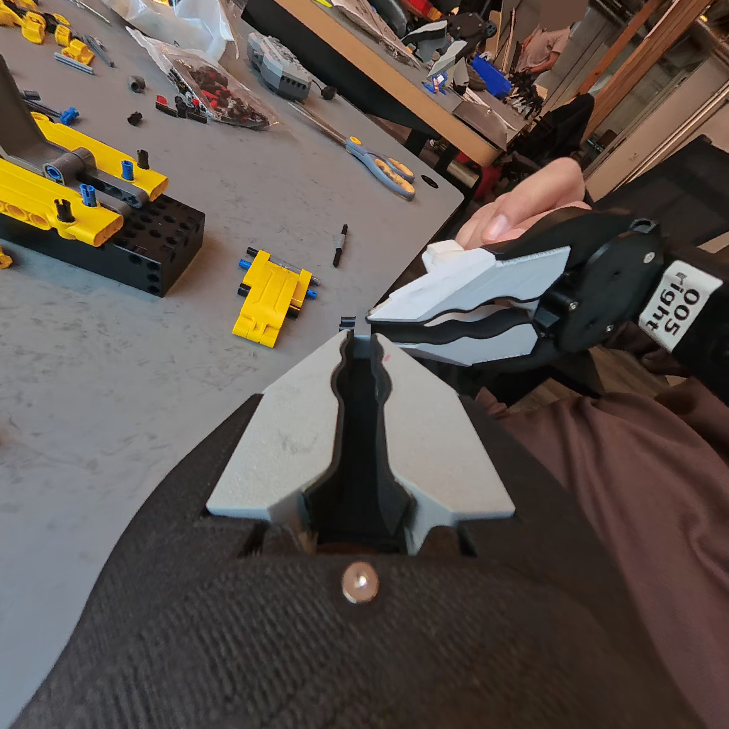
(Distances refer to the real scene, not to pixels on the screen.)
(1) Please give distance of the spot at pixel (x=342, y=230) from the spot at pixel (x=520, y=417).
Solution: That's roughly 0.236 metres.
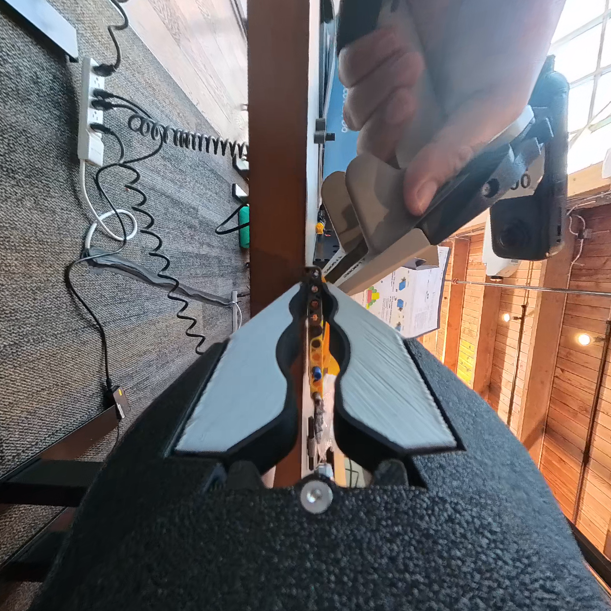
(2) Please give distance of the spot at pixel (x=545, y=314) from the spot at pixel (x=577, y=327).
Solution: That's roughly 0.308 metres.
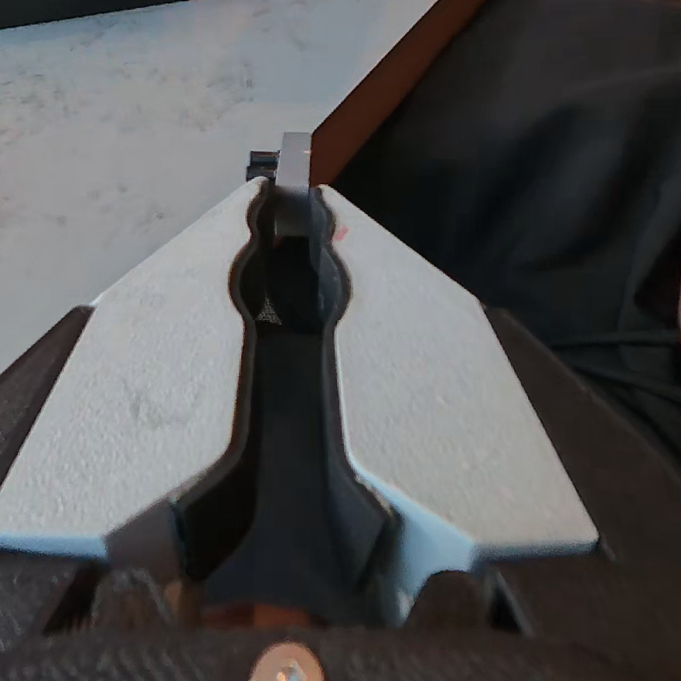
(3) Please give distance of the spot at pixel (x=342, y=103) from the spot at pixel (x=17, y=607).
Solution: That's roughly 0.187 metres.
